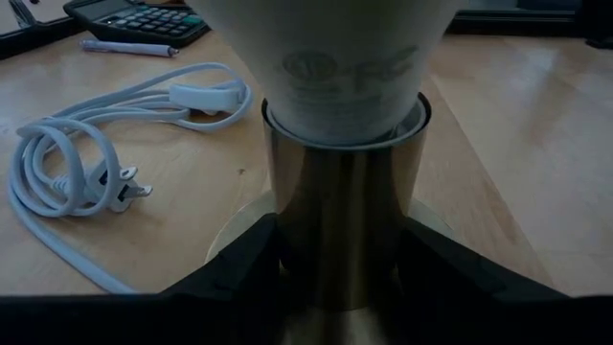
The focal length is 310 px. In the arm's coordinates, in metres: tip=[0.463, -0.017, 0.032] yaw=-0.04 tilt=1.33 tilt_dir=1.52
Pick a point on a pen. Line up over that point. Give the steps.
Pen: at (129, 46)
Where the gripper would land: (331, 284)
Offset right in the picture ≈ -0.221 m
Offset up in the picture ≈ 0.302 m
Picture right, in the arm's axes = (cos(yaw), sin(yaw)) = (cos(-0.04), sin(-0.04)) = (0.999, -0.040)
Picture up, in the arm's axes = (-sin(yaw), cos(yaw)) = (0.040, 0.999)
Move = offset right * picture right + offset up * picture up = -0.221 * (0.999, -0.040) + 0.302 * (0.040, 0.999) = (-0.209, 0.311) m
Target = tip + move = (0.463, -0.017) + (-0.209, 0.311) = (0.254, 0.294) m
Distance to move = sqrt((-0.209)^2 + 0.311^2) = 0.375 m
Already lined up (within 0.02 m)? 0.375 >= 0.02, so no
